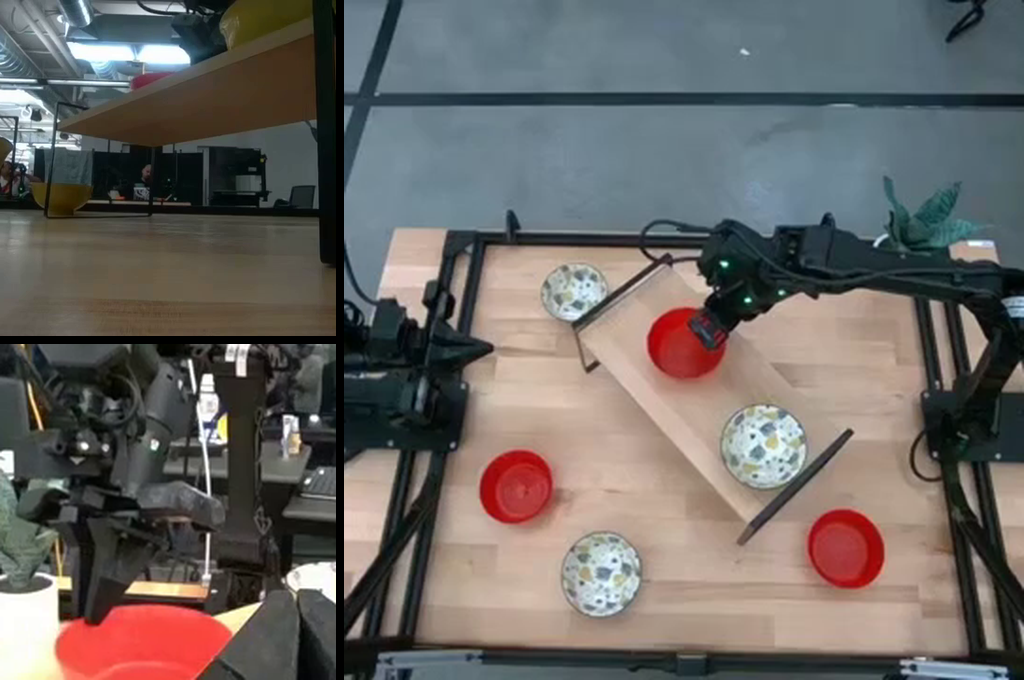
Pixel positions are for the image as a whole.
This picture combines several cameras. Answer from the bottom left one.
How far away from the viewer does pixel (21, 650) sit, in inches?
Depth: 31.9 inches.
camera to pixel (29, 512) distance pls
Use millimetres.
It's 497 millimetres away.
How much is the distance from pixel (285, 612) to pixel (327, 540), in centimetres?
About 140.3 centimetres apart.
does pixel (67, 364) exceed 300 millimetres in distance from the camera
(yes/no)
yes
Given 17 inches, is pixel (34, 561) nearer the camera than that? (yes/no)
no
